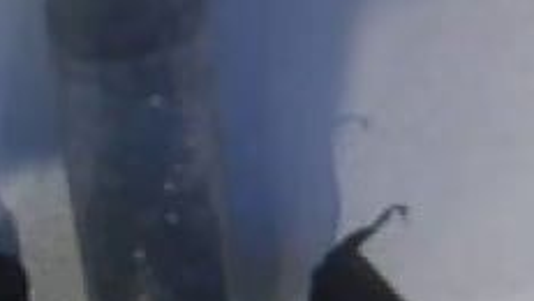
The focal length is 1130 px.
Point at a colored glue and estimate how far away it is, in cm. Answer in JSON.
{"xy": [142, 283], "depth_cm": 10.9}
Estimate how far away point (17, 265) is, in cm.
11.5
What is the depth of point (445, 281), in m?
0.128
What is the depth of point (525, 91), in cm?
11.7
